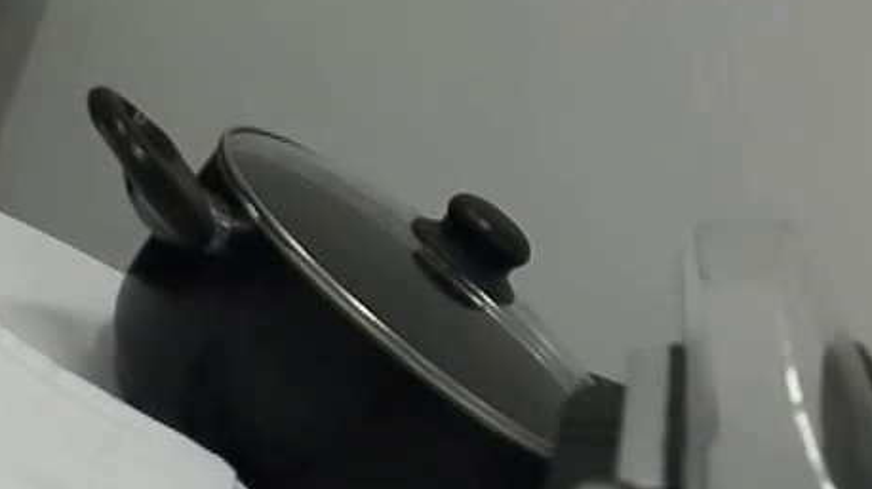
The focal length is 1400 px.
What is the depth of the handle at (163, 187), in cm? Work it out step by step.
True size ≈ 7.8 cm
Edge pixels: (90, 90), (209, 248)
Size in pixels = √((209 − 90)² + (248 − 90)²) = 198 px
Depth = focal length × true size ÷ size in pixels = 1400 × 7.8 ÷ 198 = 55.2 cm
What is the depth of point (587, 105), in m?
1.010
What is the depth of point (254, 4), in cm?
116.3
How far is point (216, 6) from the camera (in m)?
1.181
